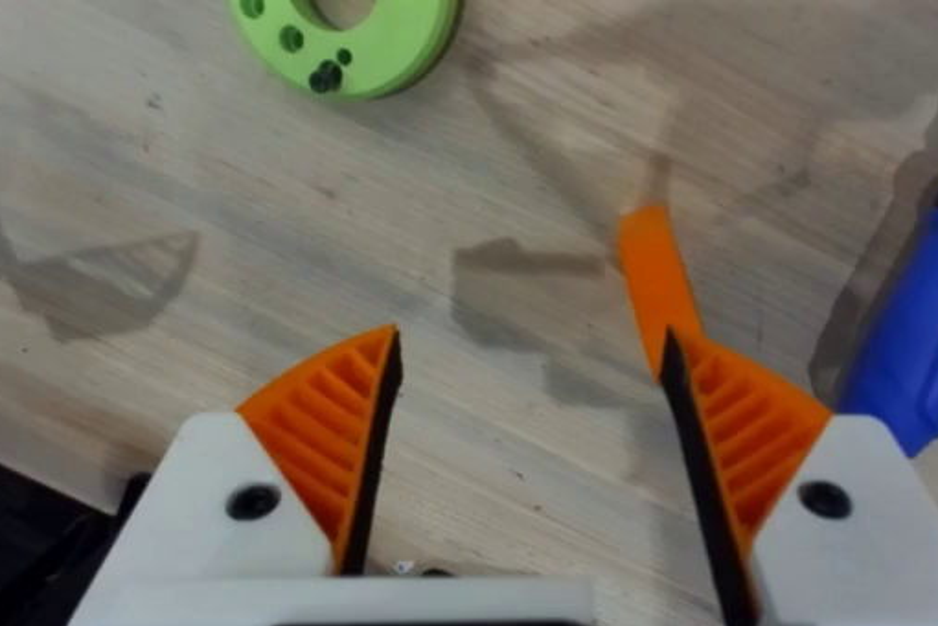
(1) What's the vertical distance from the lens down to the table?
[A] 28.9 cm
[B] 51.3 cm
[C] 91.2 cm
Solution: [A]
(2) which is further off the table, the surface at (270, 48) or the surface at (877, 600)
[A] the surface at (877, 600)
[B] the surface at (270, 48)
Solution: [A]
